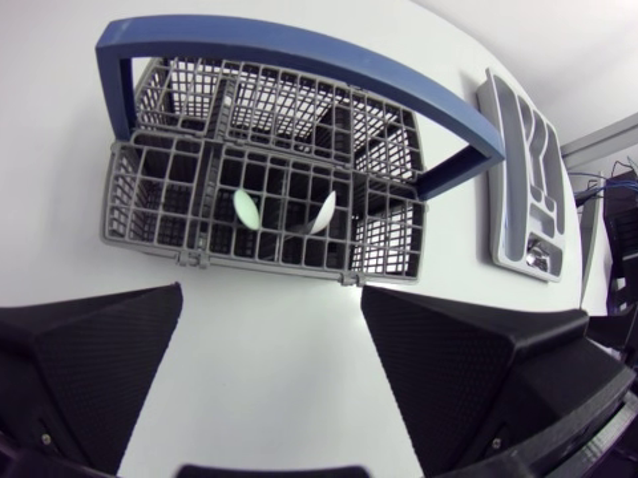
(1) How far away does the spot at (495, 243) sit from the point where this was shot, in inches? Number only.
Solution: 15.8
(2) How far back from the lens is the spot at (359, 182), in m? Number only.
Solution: 0.211
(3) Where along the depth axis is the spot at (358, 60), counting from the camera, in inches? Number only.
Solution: 3.8
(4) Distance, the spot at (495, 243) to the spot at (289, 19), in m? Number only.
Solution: 0.447
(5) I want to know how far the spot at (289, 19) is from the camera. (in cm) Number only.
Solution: 35.0
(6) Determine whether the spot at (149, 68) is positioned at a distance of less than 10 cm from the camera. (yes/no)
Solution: No.
